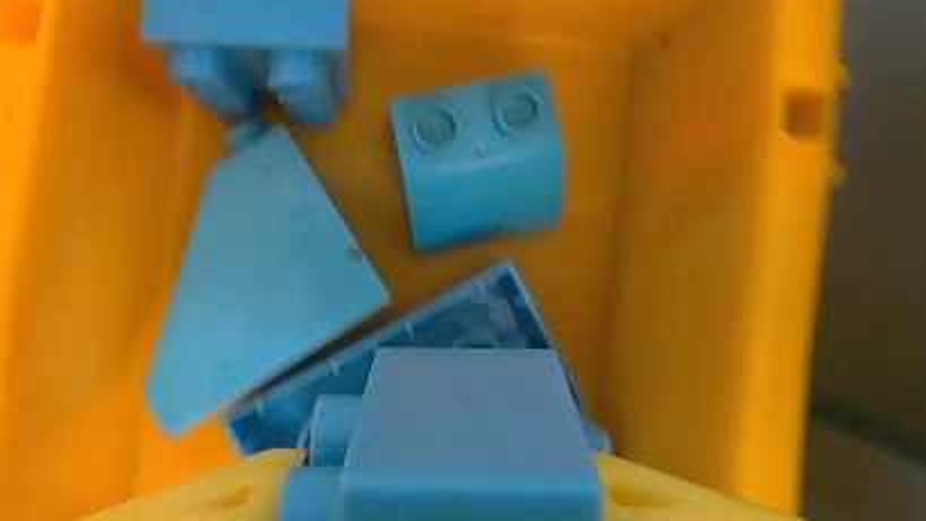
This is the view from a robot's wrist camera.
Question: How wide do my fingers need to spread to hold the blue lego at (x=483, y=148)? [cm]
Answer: I'd put it at 3.1 cm.

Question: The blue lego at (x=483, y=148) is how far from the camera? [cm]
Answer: Its depth is about 16.9 cm.

